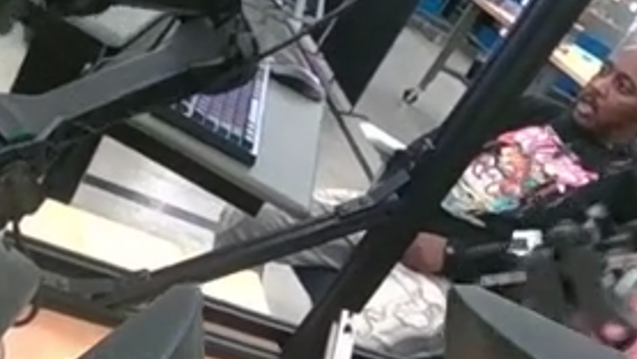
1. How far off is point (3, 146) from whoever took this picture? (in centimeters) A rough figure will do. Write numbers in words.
Fifty-nine centimetres
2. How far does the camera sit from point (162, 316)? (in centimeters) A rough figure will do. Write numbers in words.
Nine centimetres
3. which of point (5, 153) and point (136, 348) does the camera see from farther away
Point (5, 153)
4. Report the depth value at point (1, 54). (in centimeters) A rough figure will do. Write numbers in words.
Three hundred twenty-two centimetres
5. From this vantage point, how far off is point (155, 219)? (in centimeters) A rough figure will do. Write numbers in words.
Two hundred fifty-six centimetres
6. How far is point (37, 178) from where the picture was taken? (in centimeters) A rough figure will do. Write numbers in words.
Sixty-two centimetres
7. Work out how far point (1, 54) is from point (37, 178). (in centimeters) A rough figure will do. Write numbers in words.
Two hundred ninety centimetres
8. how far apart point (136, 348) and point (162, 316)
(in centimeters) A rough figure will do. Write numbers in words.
One centimetre
